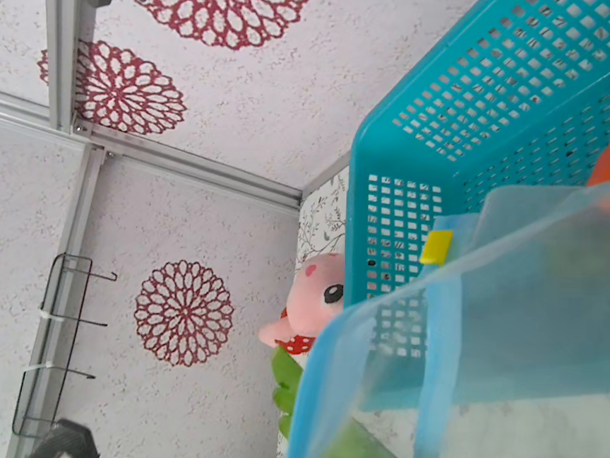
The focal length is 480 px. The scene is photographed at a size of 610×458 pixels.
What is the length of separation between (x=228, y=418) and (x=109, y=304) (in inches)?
10.40

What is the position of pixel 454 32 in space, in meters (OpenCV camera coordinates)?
(0.113, -0.139, 0.376)

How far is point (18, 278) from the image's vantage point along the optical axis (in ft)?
2.286

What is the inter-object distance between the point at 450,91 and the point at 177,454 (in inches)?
24.99

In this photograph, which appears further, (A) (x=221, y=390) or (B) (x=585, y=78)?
(A) (x=221, y=390)

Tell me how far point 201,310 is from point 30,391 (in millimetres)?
279

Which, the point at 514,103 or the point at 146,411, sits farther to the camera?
the point at 146,411

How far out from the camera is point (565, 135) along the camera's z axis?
389mm

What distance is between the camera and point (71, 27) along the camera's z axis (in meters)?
0.545

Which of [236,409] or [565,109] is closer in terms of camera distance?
[565,109]

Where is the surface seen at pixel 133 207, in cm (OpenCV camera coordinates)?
(-29.6, -3.3, 80.0)

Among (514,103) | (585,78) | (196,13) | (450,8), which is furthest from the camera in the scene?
(196,13)

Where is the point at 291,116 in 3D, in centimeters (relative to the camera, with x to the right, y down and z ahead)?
(-2.3, -15.4, 71.4)

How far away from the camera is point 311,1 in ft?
1.731

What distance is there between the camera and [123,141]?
796 millimetres

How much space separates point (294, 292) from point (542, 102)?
1.043ft

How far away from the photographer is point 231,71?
0.639 m

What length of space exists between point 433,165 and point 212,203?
489 mm

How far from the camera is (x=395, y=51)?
22.88 inches

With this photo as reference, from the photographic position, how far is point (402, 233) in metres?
0.463

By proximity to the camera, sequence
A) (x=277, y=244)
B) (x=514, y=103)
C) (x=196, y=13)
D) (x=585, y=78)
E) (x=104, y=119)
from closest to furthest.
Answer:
(x=585, y=78) < (x=514, y=103) < (x=196, y=13) < (x=104, y=119) < (x=277, y=244)

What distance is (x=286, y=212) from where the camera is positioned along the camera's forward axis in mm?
938

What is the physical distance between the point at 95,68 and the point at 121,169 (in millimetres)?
186
